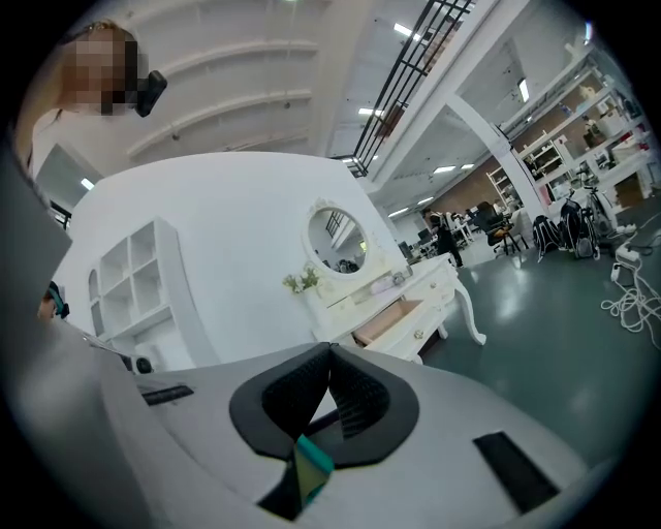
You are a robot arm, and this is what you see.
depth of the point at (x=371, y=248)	122.7cm
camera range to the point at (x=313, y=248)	115.7cm
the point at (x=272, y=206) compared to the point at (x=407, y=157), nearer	the point at (x=272, y=206)
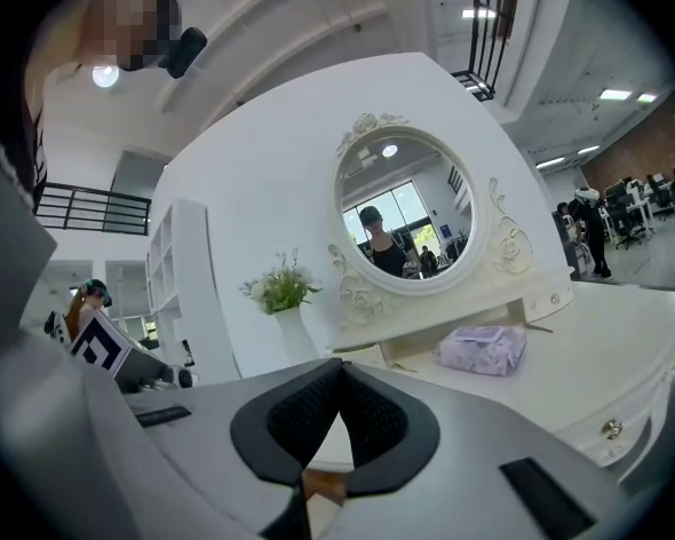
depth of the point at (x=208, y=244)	102.8cm
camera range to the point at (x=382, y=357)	40.2cm
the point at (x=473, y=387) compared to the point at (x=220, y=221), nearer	the point at (x=473, y=387)
